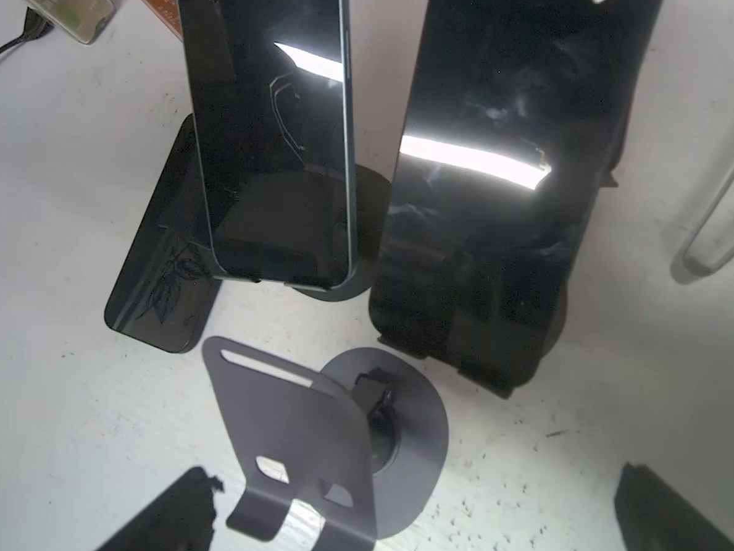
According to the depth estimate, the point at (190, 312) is 10.7 inches from the camera.
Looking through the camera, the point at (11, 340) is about 12.6 inches away.
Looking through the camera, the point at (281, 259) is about 7.8 inches away.
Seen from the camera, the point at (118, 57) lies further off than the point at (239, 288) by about 3.5 inches.
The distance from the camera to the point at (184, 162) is 11.8 inches.
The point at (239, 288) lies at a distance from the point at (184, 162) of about 3.8 inches.
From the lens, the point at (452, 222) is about 5.8 inches away.
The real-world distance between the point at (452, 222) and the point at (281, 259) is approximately 3.4 inches.
